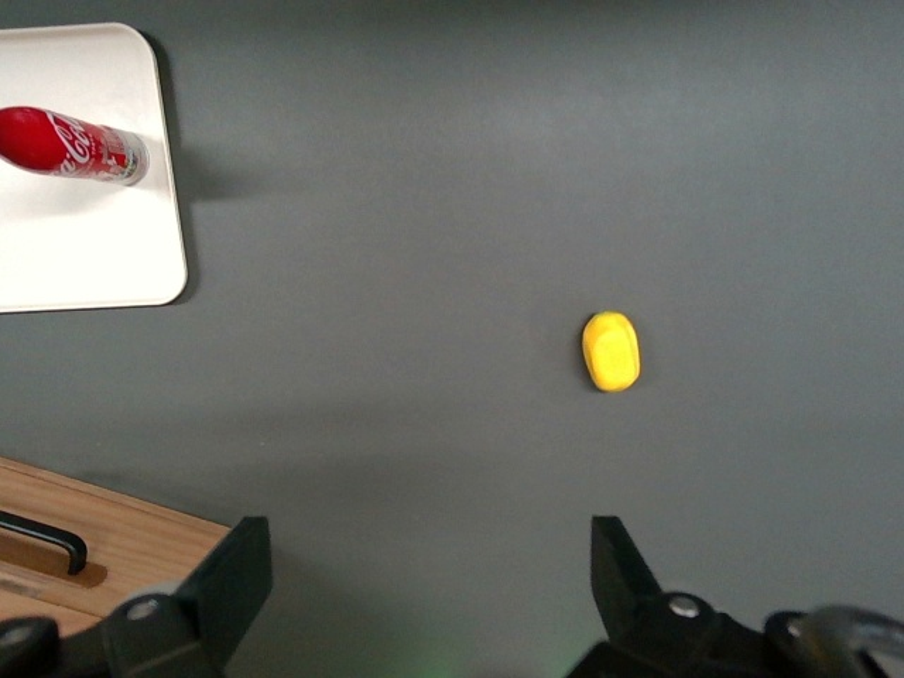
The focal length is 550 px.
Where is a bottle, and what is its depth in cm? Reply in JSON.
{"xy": [69, 144], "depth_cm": 44.1}
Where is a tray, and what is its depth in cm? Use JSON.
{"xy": [99, 239], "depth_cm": 55.4}
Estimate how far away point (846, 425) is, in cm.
57.6
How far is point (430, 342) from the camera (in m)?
0.568
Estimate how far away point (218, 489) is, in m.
0.607
